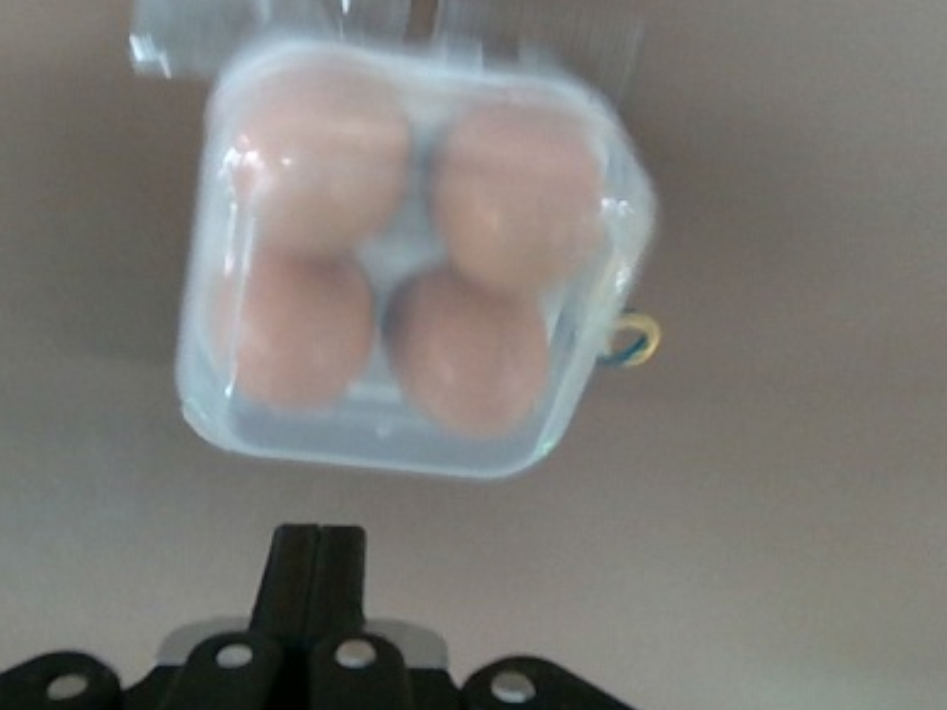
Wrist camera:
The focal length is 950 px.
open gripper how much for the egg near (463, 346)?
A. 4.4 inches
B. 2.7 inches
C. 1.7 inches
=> C. 1.7 inches
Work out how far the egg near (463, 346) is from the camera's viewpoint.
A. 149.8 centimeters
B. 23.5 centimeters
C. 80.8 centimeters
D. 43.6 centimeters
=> B. 23.5 centimeters
